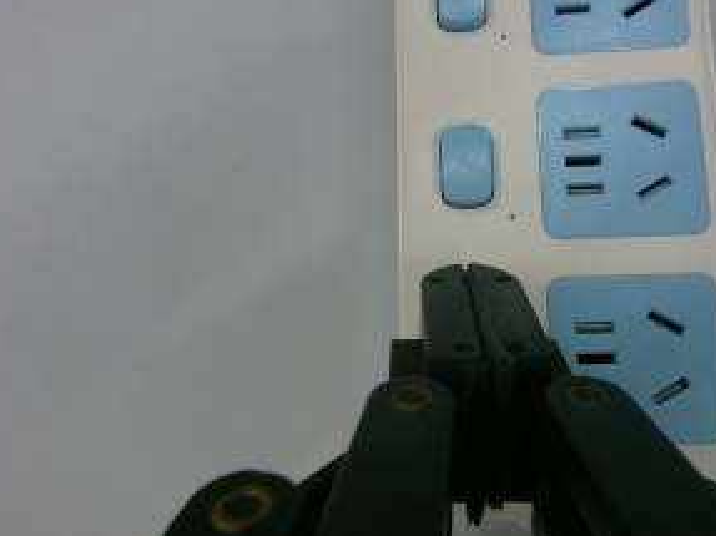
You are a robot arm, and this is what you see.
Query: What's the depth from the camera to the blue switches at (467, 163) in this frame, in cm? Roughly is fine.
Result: 12
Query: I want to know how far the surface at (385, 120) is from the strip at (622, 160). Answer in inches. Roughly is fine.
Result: 3
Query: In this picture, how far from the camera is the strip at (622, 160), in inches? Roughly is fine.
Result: 4
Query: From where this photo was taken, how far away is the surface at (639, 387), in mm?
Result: 104
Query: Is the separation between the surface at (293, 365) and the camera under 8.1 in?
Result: yes
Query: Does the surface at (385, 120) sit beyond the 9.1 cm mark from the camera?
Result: yes
